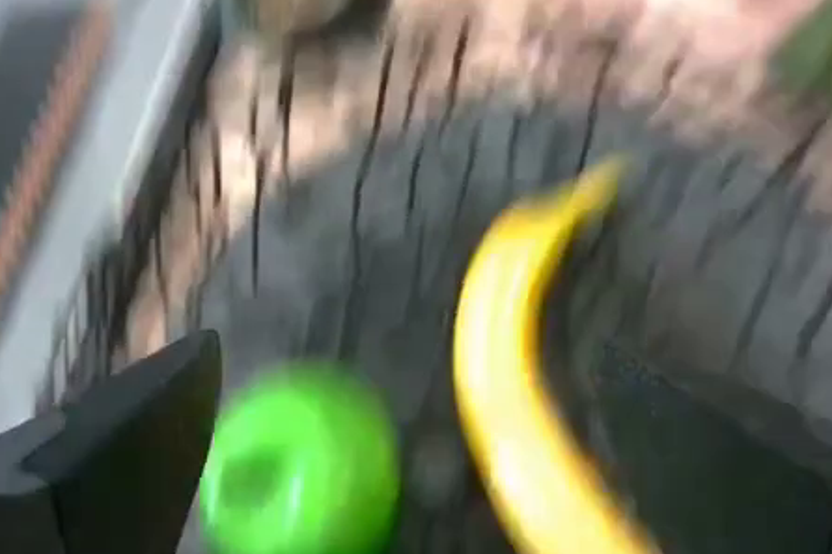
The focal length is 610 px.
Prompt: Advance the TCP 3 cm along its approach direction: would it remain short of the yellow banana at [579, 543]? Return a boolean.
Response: true

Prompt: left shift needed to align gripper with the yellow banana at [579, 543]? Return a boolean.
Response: false

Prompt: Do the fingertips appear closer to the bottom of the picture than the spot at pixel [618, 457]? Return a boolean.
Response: false

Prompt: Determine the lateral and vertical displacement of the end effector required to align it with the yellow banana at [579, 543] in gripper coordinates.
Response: right by 6.7 cm and down by 10.9 cm

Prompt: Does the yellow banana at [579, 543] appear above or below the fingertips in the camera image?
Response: below

